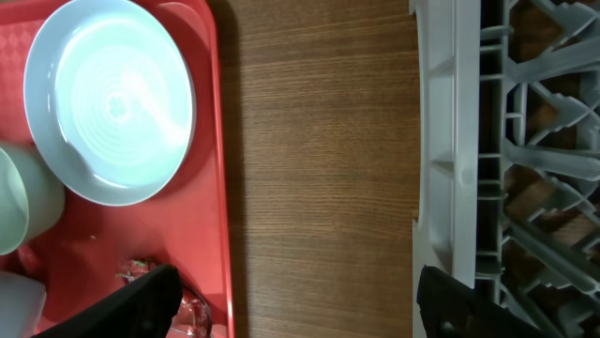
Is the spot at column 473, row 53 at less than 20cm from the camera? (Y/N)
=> Y.
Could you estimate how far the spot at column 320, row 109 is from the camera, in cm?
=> Roughly 25cm.
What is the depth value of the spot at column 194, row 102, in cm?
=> Roughly 25cm.
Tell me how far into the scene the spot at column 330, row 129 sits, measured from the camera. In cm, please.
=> Roughly 25cm.
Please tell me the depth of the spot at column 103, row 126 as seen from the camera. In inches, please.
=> Roughly 12in.
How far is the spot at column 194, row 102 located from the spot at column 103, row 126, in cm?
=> Roughly 11cm.
